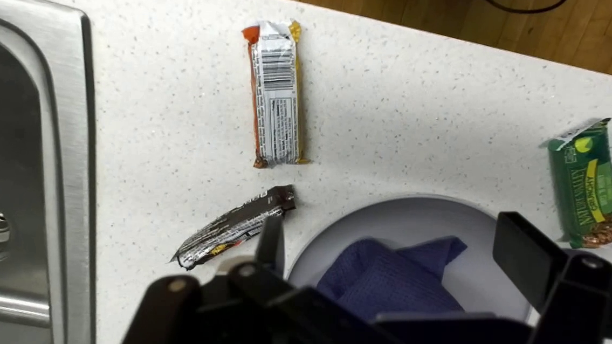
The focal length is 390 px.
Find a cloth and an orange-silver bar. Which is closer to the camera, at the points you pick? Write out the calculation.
Cloth: pixel (382, 282), depth ~ 35.4 cm
Orange-silver bar: pixel (277, 98), depth ~ 32.0 cm
Comparison: 32.0 < 35.4
Answer: orange-silver bar
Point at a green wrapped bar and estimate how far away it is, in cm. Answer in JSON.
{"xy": [584, 184], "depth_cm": 35.6}
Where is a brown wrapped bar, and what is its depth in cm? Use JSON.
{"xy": [231, 227], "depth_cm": 36.7}
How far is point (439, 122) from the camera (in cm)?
35.5
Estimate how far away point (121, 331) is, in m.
0.445
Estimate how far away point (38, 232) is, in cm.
54.1
